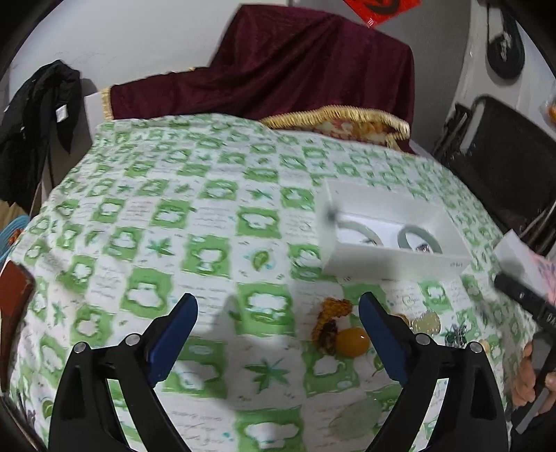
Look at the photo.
### how far behind the white box at pixel (x=393, y=259), depth-wise, is the maroon cloth at pixel (x=313, y=70)? Roughly is fine. Tell me briefly.
Estimated 17 cm.

### Camera-to-amber pendant at pixel (x=351, y=342) range? Roughly is fine. Tell me briefly.
Depth: 14 cm.

### What depth does the camera see the point at (x=192, y=279) at? Roughly is fine. Tell me briefly.
16 cm from the camera.

